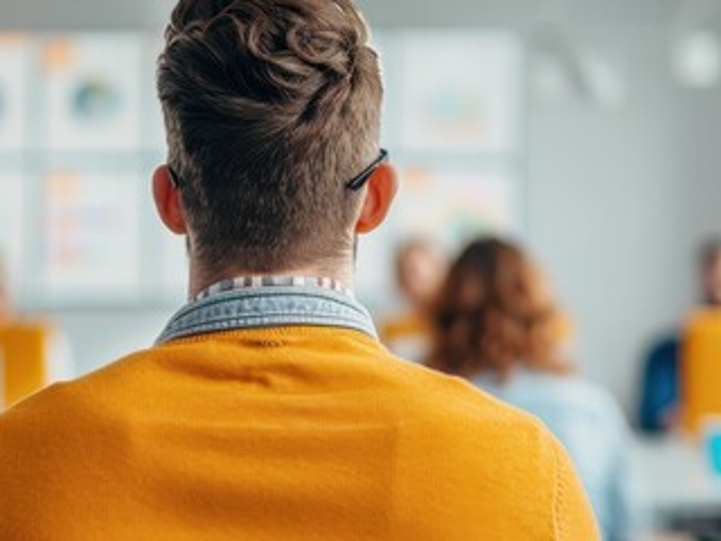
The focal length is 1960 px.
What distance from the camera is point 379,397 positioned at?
1.10 metres

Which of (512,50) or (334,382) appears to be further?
(512,50)

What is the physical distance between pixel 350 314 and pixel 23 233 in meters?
8.56

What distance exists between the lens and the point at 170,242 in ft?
31.6

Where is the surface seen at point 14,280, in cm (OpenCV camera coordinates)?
(-170, 5, 959)

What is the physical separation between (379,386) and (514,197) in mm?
8425

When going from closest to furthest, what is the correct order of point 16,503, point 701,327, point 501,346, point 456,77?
point 16,503, point 501,346, point 701,327, point 456,77

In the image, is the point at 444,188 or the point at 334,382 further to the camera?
the point at 444,188

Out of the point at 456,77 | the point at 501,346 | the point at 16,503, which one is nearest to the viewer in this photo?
the point at 16,503

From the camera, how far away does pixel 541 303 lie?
3.81 meters

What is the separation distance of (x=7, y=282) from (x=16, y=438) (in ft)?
28.3

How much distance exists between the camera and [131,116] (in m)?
9.46

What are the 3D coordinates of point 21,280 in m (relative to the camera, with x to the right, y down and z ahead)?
(-1.67, 0.05, 9.58)

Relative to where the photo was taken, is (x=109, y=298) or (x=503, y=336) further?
(x=109, y=298)

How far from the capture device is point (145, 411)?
3.56 feet

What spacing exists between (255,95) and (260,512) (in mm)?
246

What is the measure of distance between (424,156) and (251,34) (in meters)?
8.32

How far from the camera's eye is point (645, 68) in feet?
31.2

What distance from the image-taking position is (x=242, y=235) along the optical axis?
1.19 meters

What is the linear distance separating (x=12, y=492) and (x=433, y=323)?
2.79 m

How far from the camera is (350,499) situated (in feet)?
3.54

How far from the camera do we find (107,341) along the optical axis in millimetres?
9517

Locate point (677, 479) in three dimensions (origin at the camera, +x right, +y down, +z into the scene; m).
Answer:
(0.72, 0.48, 4.51)
